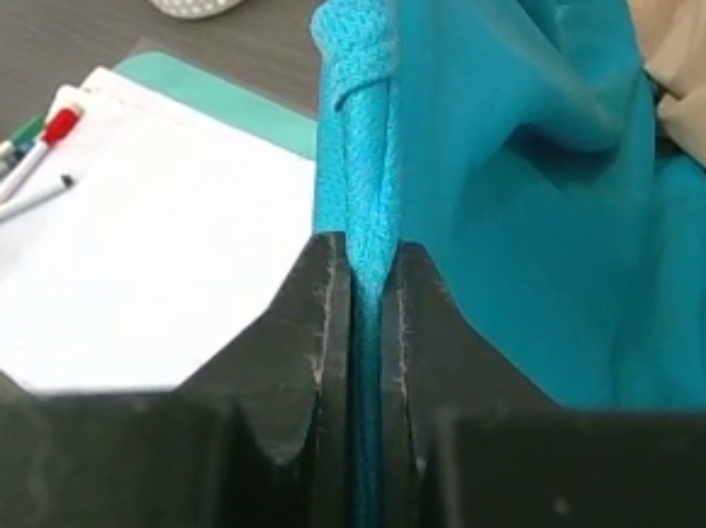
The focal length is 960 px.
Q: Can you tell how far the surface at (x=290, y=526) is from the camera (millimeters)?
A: approx. 50 millimeters
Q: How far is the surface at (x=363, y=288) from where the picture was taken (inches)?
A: approx. 4.7 inches
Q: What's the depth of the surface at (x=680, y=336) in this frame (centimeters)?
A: approx. 46.0 centimeters
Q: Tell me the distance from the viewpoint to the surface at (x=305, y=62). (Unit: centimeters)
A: approx. 71.7 centimeters
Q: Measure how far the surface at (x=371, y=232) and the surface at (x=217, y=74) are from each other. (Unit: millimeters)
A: approx. 639 millimeters
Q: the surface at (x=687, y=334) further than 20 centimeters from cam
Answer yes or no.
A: yes
